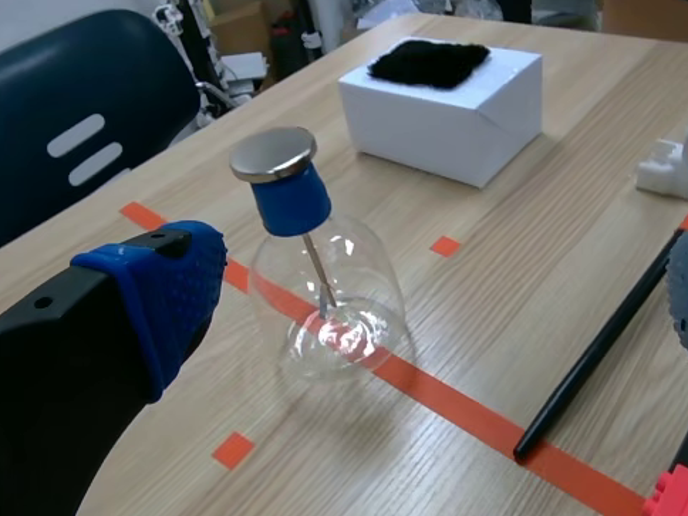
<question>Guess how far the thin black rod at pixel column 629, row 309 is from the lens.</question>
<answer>33.6 centimeters</answer>
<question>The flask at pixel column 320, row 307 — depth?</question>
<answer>32.2 centimeters</answer>
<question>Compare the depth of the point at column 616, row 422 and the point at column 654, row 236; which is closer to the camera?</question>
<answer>the point at column 616, row 422</answer>
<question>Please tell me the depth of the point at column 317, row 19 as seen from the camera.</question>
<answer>230.0 centimeters</answer>
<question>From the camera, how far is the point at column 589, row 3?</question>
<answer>231.9 centimeters</answer>
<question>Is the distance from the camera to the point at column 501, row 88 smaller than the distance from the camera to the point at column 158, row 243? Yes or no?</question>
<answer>no</answer>
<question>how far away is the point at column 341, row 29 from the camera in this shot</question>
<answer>236.7 centimeters</answer>
